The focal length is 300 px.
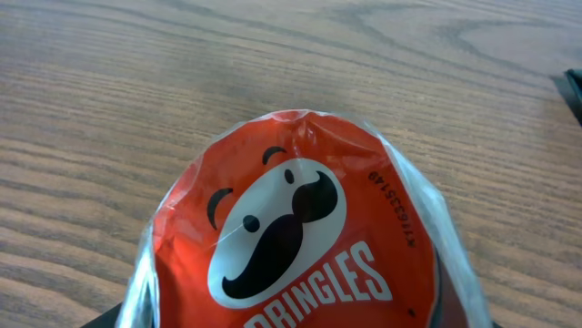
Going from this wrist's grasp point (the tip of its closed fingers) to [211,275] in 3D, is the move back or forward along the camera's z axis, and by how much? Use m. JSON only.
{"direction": "back", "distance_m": 0.029}

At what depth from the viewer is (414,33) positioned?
0.800 feet

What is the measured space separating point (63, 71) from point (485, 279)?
286 mm

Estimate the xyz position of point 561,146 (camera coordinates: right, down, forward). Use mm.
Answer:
(176, -12, 191)

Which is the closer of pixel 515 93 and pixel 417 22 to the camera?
pixel 515 93

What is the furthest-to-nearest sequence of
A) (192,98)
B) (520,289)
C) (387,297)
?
(192,98), (520,289), (387,297)

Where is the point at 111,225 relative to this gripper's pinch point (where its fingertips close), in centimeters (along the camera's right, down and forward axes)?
(-9.1, -0.3, 5.4)

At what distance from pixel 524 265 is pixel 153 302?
0.569 ft

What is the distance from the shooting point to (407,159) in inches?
6.88

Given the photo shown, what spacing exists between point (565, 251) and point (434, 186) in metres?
0.073

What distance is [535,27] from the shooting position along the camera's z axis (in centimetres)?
25.8

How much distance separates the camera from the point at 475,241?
15.5 cm

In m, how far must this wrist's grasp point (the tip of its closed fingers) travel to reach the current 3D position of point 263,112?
0.119

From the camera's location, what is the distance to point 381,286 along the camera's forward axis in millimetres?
62

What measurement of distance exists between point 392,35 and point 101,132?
224 mm

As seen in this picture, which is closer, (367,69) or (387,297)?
(387,297)

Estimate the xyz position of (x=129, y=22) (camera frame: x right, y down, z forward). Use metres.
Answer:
(-0.130, -0.112, 0.232)

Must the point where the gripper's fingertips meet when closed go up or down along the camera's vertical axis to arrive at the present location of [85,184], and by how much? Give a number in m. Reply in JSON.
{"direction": "up", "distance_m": 0.023}

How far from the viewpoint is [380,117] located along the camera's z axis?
0.195m

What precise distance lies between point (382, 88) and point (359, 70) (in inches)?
0.89

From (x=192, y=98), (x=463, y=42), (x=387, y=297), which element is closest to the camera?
(x=387, y=297)

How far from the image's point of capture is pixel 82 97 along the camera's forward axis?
7.48 inches

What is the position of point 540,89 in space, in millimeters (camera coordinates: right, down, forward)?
(185, -55, 218)

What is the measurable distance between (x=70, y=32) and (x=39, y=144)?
0.105 metres

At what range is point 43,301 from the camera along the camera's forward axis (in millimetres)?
130

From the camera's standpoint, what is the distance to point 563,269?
15.0 centimetres
